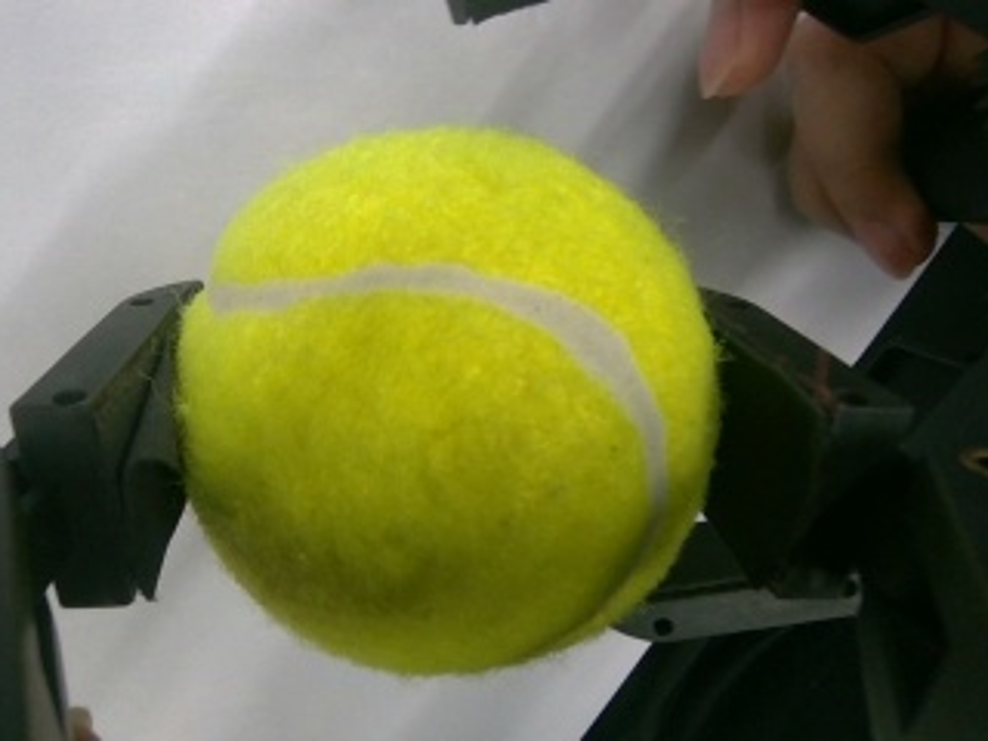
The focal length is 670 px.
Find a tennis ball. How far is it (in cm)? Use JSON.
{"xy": [446, 396], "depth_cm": 5.3}
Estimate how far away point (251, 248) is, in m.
0.061
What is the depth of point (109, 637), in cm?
16.4
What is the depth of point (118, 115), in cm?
14.0
